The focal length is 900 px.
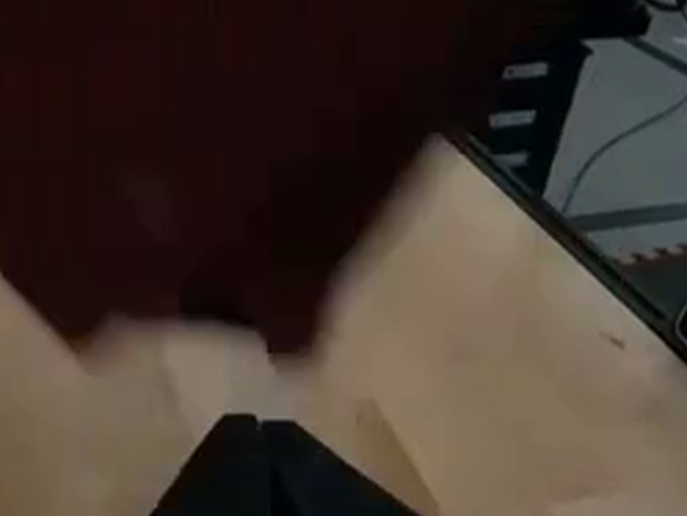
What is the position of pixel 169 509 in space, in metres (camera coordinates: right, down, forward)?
(-0.016, 0.022, 0.078)

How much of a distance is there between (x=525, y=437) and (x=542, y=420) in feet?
0.050

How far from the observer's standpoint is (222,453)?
0.092 metres

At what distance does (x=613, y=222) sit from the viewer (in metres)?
2.406

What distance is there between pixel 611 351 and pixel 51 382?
0.279 meters

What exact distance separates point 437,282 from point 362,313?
5.4 cm

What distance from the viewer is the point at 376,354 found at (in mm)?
448

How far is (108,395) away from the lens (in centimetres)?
39.4

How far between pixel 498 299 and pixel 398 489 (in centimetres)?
16.0

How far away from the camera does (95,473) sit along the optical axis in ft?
1.161

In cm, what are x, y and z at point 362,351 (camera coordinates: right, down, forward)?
(0.8, 4.7, 44.8)

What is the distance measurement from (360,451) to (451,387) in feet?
0.214

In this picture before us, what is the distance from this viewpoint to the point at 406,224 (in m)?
0.561

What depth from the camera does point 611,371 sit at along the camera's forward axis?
462mm

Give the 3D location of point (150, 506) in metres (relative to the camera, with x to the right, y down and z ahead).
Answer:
(-0.077, 0.099, 0.344)

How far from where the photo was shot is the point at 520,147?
3.011 ft

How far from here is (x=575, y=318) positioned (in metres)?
0.497
